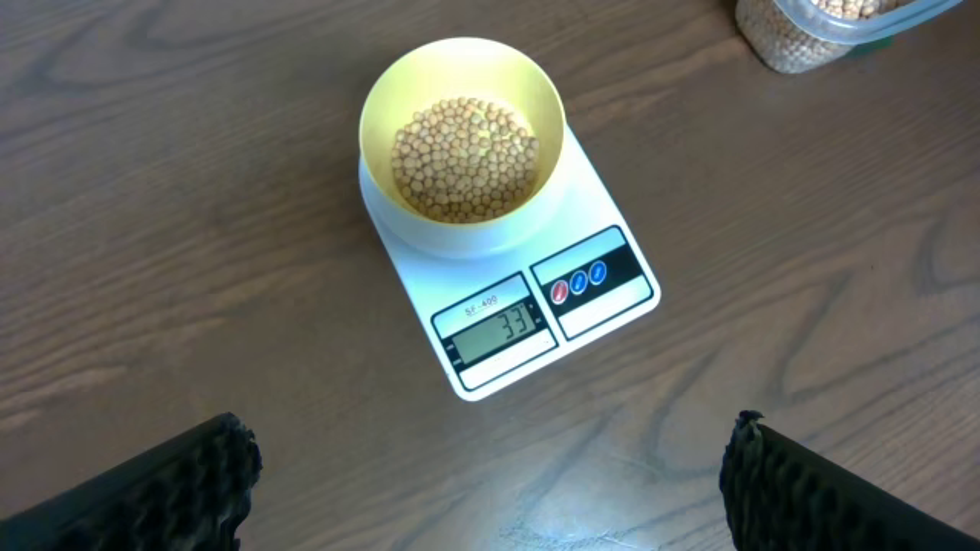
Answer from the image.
The white kitchen scale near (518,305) is how far from the camera? Report lengths in cm. Round it.
33cm

Straight-line distance, gripper fingertips to the pale yellow bowl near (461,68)? Report lengths in cm. Round it.
27cm

